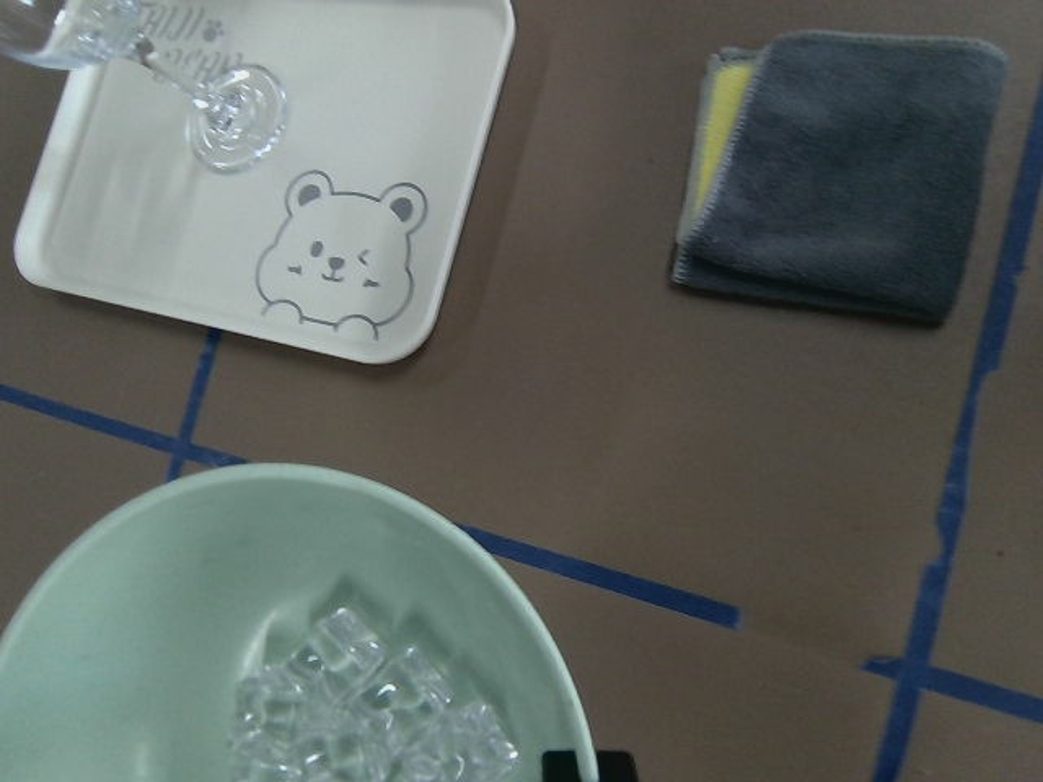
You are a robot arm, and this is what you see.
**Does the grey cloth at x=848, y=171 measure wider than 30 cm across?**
No

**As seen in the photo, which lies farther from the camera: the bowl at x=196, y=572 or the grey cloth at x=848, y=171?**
grey cloth

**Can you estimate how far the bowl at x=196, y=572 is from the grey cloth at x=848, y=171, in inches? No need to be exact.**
12

